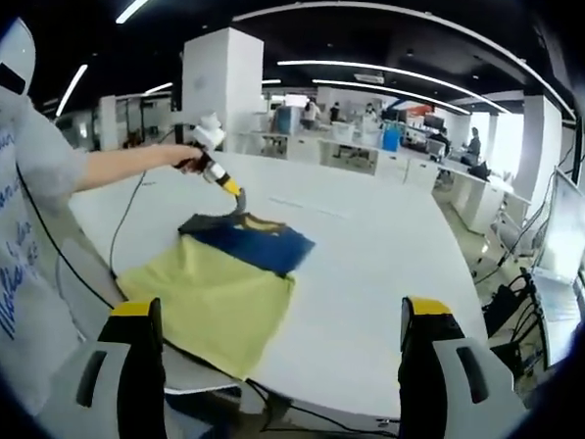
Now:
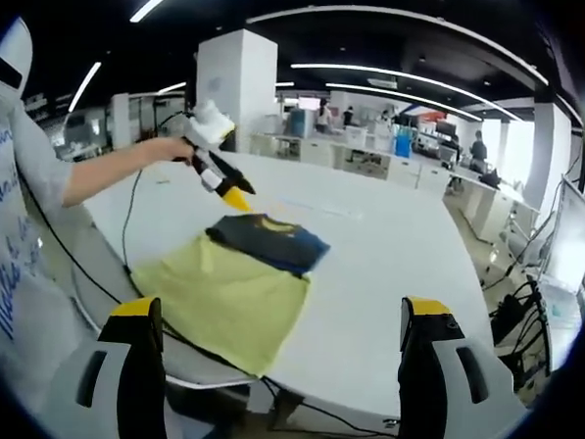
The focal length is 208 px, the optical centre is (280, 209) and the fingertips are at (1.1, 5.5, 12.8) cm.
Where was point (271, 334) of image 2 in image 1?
[256, 336]
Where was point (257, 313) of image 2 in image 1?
[240, 314]
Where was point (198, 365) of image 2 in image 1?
[181, 370]
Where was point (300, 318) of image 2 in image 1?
[285, 320]
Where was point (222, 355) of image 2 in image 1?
[207, 358]
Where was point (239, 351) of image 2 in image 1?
[224, 354]
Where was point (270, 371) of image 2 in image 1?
[255, 374]
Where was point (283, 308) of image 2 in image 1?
[267, 309]
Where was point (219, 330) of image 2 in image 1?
[203, 333]
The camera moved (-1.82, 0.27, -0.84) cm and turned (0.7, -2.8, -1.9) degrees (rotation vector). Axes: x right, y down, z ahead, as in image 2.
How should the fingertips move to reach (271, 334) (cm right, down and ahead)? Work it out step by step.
Match in image 1: (256, 336)
Lens distortion: too large to triangulate
Estimated depth: about 30.1 cm
Right of the camera: about -1.3 cm
Down from the camera: about 20.8 cm
From the fingertips = (right, down, depth) - fingertips = (-1.3, 20.8, 30.1) - (1.1, 5.5, 12.8) = (-2.4, 15.3, 17.3) cm
Would closing now pinch that exact spot? no
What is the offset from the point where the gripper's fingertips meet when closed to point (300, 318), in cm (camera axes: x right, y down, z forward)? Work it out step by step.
Match in image 1: (285, 320)
Lens distortion: too large to triangulate
Estimated depth: about 33.5 cm
Right of the camera: about 3.6 cm
Down from the camera: about 19.6 cm
From the fingertips = (right, down, depth) - fingertips = (3.6, 19.6, 33.5) - (1.1, 5.5, 12.8) = (2.5, 14.1, 20.7) cm
Would closing now pinch that exact spot? no
